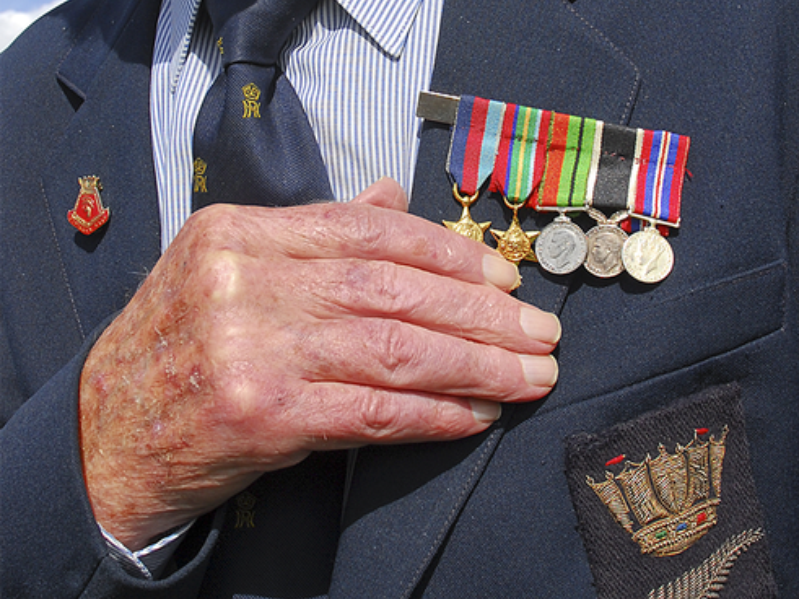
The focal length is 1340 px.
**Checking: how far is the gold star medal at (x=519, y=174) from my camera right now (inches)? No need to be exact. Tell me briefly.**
The distance from the camera to the gold star medal at (x=519, y=174) is 17 in.

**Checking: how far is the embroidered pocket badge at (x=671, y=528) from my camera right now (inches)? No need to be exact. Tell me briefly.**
The distance from the camera to the embroidered pocket badge at (x=671, y=528) is 18 in.

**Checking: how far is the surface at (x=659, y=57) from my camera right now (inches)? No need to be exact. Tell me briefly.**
The distance from the camera to the surface at (x=659, y=57) is 18 in.

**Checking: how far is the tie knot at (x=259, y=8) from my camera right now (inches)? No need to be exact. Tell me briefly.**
The distance from the camera to the tie knot at (x=259, y=8) is 19 in.

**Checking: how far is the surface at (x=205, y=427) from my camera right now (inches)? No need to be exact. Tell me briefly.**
The distance from the camera to the surface at (x=205, y=427) is 17 in.

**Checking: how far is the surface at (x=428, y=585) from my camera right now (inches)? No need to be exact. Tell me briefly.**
The distance from the camera to the surface at (x=428, y=585) is 17 in.

